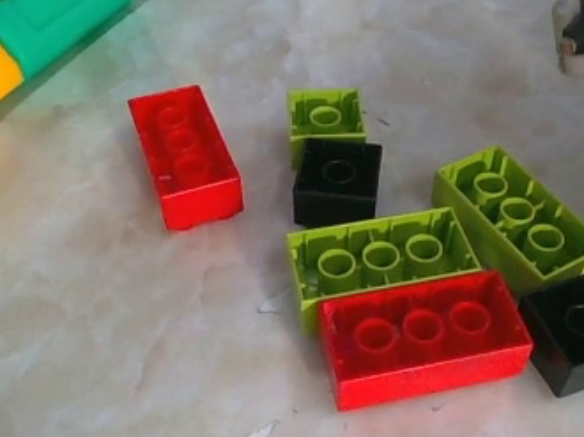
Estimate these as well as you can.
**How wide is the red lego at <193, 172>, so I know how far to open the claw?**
3.2 centimeters.

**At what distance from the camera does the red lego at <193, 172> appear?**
27.7 centimeters.

